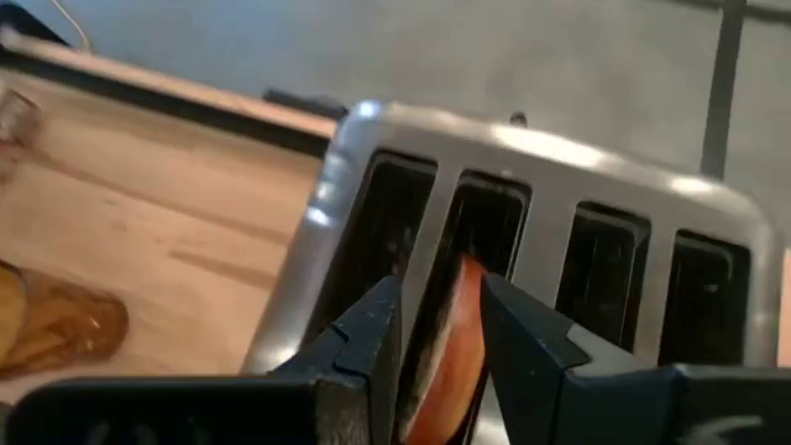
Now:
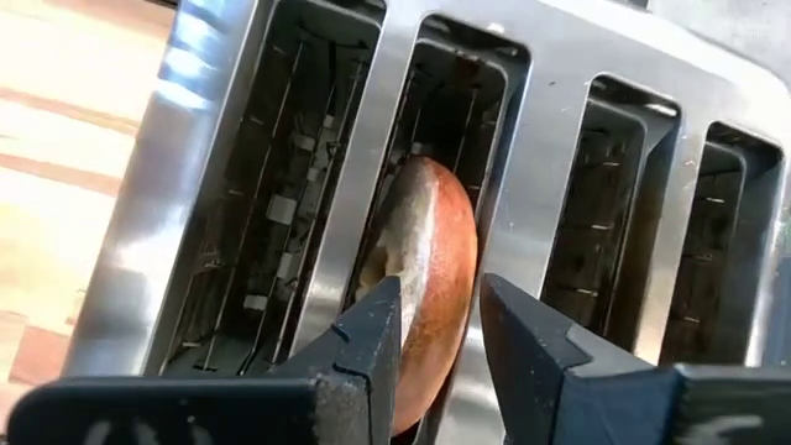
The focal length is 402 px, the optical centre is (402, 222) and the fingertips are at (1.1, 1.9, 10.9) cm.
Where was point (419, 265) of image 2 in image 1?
[453, 322]
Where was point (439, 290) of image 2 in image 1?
[459, 334]
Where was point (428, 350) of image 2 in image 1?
[452, 385]
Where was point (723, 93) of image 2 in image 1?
[686, 208]
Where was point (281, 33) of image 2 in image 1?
[378, 178]
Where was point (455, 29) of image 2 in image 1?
[483, 175]
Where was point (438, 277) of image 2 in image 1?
[458, 325]
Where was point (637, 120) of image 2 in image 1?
[626, 229]
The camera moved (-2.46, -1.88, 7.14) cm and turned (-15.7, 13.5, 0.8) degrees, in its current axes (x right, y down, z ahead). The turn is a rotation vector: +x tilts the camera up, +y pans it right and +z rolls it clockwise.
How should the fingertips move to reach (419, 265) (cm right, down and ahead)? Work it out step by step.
Same point in image 1: (453, 322)
Lens distortion: small
Without the rotation = (453, 322) rotated by (15.7, -13.5, -0.8) degrees = (358, 209)
Disparity in x = 358 − 419 = -61 px
Pixels from centre = 358 − 402 = -44 px
Depth = (focal length × move right − pixels from centre × move ahead) ÷ disparity = (402 × (-2.46) − (-44) × 7.14) ÷ (-61) = (-988.92 − (-314.16)) ÷ (-61) = -674.76 ÷ (-61) = 11.1 cm
Right of the camera = (x − centre x) × depth ÷ focal length = (419 − 402) × 11.1 ÷ 402 = 0.5 cm
Down from the camera = (y − centre y) × depth ÷ focal length = (265 − 222) × 11.1 ÷ 402 = 1.2 cm
Offset = (right, down, depth) − fingertips = (0.5, 1.2, 11.1) − (1.1, 1.9, 10.9) = (-0.6, -0.7, 0.2) cm
Between the fingers? yes
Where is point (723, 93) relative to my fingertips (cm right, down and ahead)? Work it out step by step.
Same point in image 1: (686, 208)
Lens distortion: small
Without the rotation = (686, 208) rotated by (15.7, -13.5, -0.8) degrees = (570, 99)
Disparity in x = 570 − 723 = -153 px
Pixels from centre = 570 − 402 = 168 px
Depth = (focal length × move right − pixels from centre × move ahead) ÷ disparity = (402 × (-2.46) − 168 × 7.14) ÷ (-153) = (-988.92 − 1199.52) ÷ (-153) = -2188.44 ÷ (-153) = 14.3 cm
Right of the camera ≈ 11.6 cm
Down from the camera ≈ -4.7 cm
Offset = (right, down, depth) − fingertips = (11.6, -4.7, 14.3) − (1.1, 1.9, 10.9) = (10.5, -6.6, 3.4) cm
Between the fingers? no
